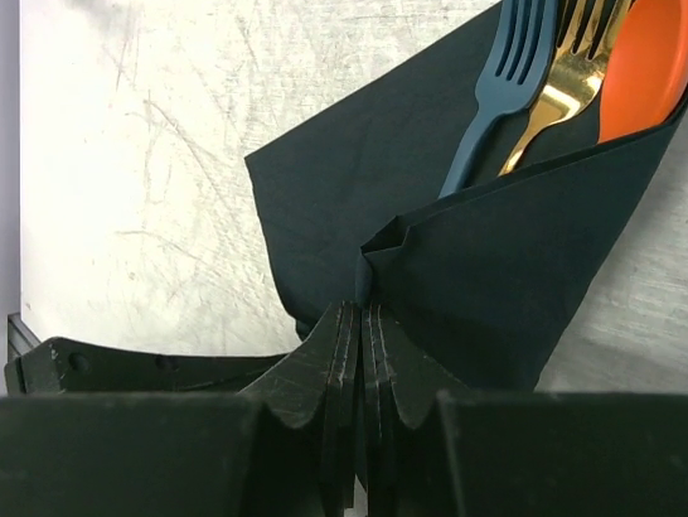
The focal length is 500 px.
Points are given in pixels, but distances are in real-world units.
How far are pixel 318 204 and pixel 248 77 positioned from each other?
0.291 feet

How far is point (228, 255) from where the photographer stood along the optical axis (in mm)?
295

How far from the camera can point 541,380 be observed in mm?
170

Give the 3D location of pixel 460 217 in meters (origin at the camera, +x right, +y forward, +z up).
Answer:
(0.033, 0.139, 0.012)

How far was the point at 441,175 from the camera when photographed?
189mm

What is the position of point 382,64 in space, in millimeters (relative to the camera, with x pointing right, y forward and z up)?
(16, 206, 82)

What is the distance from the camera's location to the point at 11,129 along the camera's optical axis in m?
0.575

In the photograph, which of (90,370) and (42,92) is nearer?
(90,370)

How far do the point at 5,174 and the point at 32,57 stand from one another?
0.151m

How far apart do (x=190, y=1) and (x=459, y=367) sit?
0.901 ft

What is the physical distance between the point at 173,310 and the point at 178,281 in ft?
0.073

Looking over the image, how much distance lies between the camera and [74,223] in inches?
18.24

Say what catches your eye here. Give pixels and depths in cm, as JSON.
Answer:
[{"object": "thin near-black paper napkin", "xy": [517, 271], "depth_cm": 14.4}, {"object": "slim orange plastic spoon", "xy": [649, 51], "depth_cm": 12.5}]

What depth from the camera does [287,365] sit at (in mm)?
93

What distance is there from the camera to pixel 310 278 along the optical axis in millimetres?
242

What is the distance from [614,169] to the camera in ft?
0.422

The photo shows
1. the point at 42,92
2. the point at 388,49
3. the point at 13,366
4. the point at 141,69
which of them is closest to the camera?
the point at 13,366
